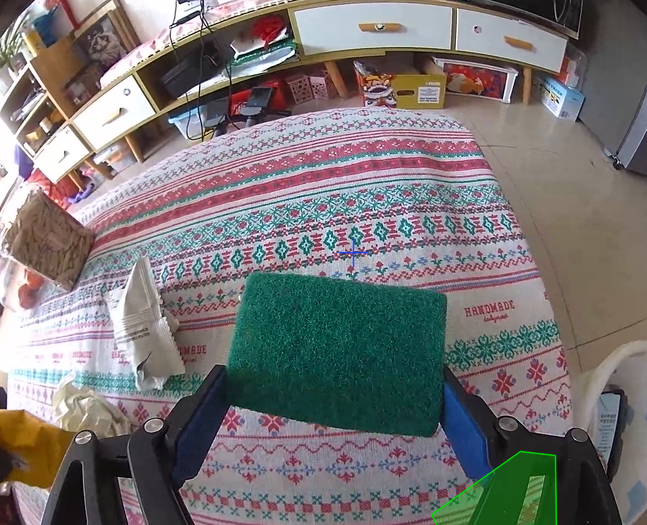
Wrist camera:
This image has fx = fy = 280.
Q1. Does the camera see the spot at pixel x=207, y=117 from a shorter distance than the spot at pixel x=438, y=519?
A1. No

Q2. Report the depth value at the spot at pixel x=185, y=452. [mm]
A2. Close to 59 mm.

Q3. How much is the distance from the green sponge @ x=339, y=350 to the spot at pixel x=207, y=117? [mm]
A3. 986 mm

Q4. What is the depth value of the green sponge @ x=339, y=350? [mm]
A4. Around 101 mm.

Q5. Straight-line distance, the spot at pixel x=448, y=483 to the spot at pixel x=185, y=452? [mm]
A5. Straight line: 138 mm.

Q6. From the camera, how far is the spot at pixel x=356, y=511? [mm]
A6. That's 108 mm.

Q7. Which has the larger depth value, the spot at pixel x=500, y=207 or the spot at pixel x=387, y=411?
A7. The spot at pixel x=500, y=207 sits farther back.

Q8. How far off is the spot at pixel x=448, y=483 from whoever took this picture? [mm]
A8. Approximately 107 mm.

